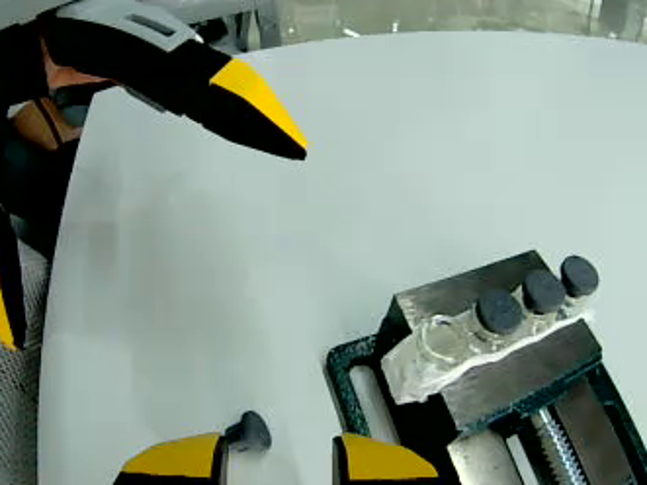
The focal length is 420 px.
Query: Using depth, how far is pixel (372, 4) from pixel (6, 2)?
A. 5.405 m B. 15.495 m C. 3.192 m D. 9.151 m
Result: C
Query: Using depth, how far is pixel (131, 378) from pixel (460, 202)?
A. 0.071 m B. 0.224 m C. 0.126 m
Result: B
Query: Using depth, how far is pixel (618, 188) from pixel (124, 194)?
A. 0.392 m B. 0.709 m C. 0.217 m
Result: A
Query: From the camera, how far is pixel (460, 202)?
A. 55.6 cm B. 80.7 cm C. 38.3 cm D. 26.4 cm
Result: D
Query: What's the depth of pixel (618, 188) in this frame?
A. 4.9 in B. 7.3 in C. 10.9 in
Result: C
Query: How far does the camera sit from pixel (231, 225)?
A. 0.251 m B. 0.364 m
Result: A
